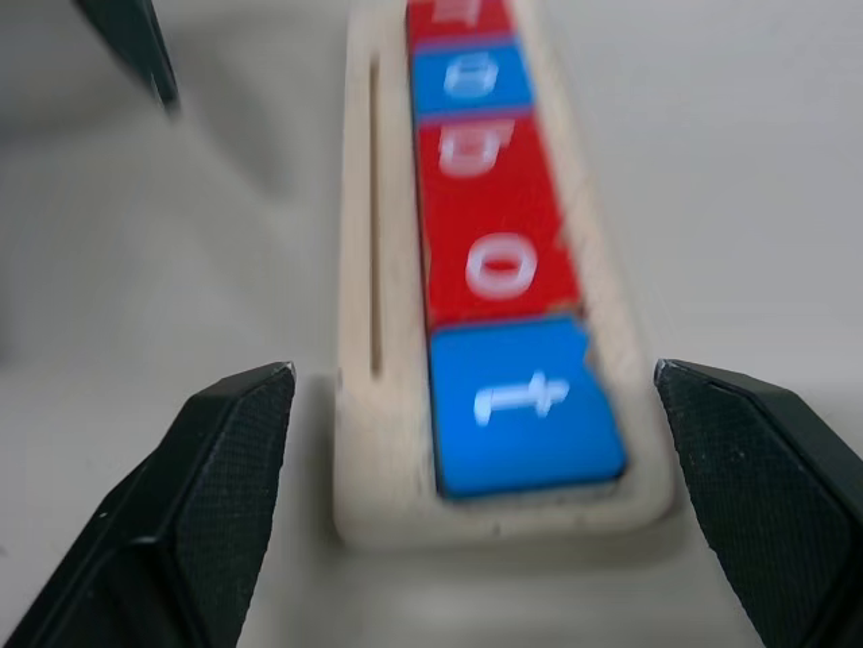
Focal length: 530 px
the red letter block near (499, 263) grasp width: 30mm
